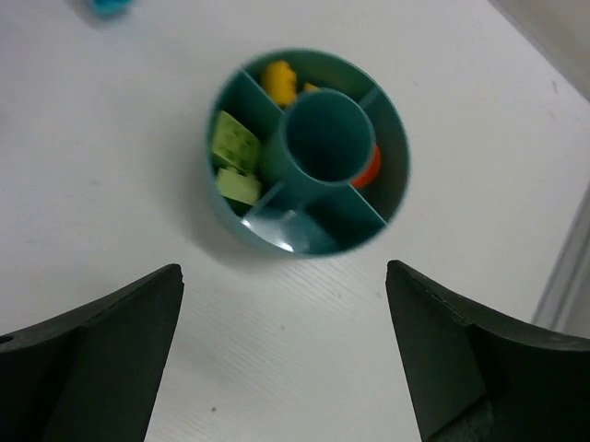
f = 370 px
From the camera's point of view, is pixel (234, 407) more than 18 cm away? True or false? true
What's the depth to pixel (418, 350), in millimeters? 111 mm
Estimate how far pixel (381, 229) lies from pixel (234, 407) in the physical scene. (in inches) 7.5 in
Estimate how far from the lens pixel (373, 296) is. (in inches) 13.8 in
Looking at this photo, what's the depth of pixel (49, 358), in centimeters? 6.9 cm
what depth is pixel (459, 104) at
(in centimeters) 41.2 cm
